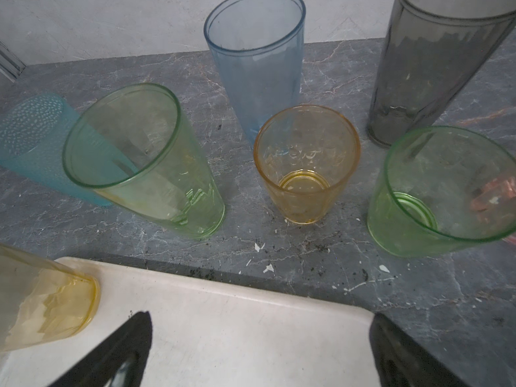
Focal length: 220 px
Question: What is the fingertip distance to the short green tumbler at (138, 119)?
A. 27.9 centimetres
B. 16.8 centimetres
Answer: B. 16.8 centimetres

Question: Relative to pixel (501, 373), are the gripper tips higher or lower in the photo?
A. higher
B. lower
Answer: A. higher

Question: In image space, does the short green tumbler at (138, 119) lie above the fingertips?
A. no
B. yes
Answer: B. yes

